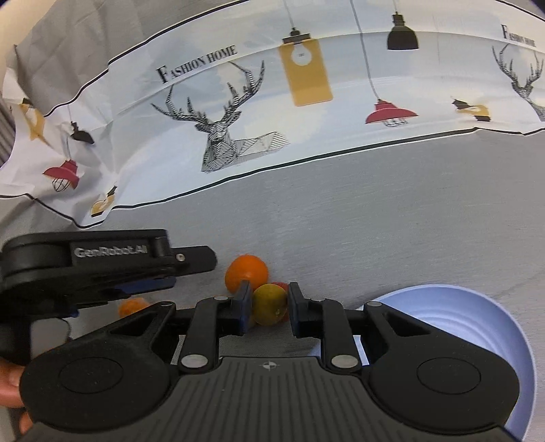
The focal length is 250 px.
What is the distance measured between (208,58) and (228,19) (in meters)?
0.071

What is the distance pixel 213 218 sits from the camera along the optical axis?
0.285 m

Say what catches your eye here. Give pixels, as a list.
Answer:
- orange (247, 272)

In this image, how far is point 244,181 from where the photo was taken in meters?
0.304

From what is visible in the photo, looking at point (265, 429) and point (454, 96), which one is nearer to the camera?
point (265, 429)

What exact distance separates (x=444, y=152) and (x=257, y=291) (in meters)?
0.270

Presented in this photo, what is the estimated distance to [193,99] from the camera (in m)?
0.369

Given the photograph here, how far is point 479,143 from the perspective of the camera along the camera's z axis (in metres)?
0.232

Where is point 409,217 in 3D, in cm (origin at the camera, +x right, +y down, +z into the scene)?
(13.5, -1.0, 21.8)

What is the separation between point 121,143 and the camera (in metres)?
0.401

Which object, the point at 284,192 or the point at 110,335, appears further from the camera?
the point at 284,192

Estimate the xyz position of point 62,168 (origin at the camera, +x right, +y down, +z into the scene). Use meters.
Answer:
(-0.338, -0.097, 0.308)

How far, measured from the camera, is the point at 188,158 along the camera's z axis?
0.371 meters

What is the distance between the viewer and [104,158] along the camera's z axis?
1.347ft

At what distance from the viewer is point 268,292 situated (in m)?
0.137

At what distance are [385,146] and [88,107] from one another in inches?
19.21

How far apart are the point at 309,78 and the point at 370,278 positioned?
0.306 m

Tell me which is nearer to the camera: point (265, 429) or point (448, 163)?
point (265, 429)
